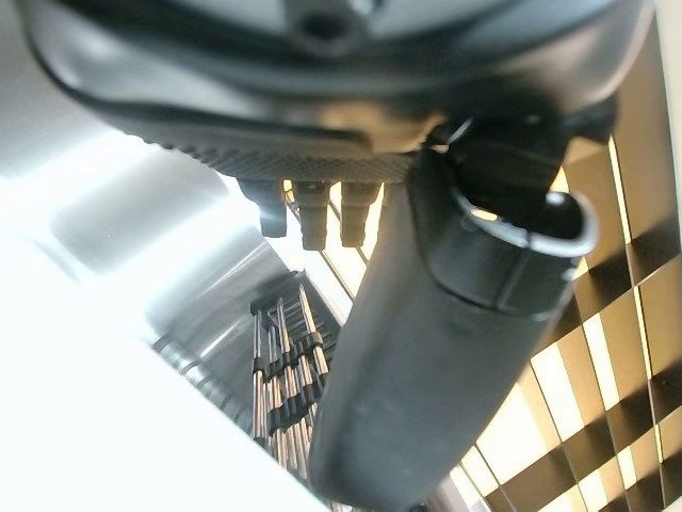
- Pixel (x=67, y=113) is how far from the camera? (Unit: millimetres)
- 342 millimetres
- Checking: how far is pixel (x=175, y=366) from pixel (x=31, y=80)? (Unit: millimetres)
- 367 millimetres
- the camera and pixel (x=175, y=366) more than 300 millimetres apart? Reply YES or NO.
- YES
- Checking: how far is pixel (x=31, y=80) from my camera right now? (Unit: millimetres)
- 325 millimetres
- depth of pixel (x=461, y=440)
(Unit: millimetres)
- 74 millimetres
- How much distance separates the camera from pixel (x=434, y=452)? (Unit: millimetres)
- 75 millimetres
